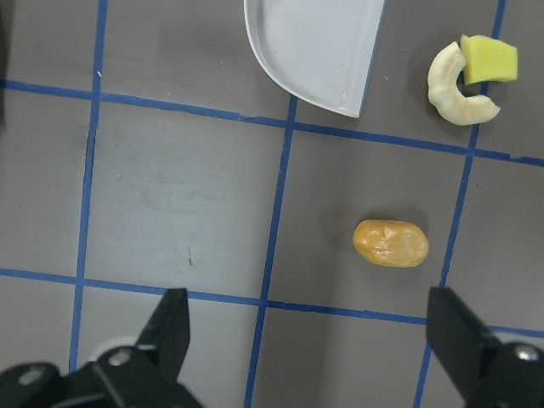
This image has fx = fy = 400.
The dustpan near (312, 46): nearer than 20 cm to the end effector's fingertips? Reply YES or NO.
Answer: NO
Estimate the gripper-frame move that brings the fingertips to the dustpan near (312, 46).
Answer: right: 2.1 cm, up: 15.7 cm, forward: 36.3 cm
